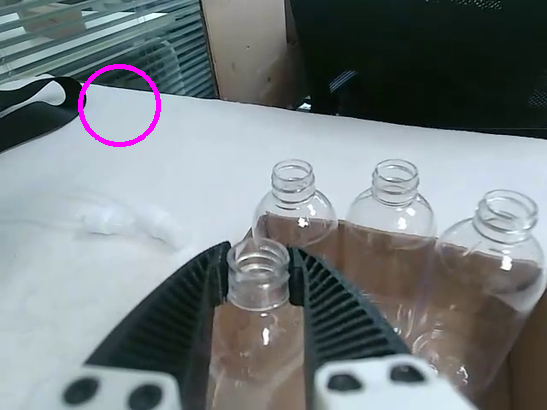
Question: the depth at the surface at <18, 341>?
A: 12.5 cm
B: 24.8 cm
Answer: B

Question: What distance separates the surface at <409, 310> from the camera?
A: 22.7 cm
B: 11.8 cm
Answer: A

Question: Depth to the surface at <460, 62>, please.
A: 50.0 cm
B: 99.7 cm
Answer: A

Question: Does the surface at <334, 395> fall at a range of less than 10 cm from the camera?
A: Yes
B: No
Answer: A

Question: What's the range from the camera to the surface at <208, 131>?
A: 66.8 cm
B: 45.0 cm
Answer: B

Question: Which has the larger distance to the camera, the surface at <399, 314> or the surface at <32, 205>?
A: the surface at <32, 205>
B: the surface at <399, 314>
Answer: A

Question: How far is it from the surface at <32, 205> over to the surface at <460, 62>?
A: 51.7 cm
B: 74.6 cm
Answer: A

